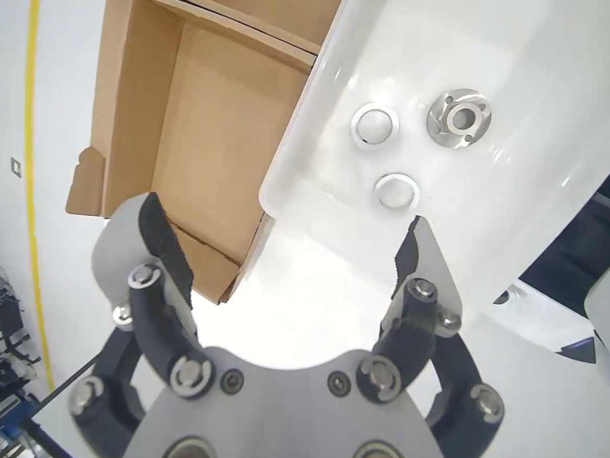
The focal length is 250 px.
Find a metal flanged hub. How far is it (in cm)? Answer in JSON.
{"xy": [458, 119], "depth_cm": 23.0}
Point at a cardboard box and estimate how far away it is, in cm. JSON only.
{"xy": [217, 20], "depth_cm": 23.1}
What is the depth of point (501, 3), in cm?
20.6
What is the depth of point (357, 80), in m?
0.264
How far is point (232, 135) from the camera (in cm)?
33.2
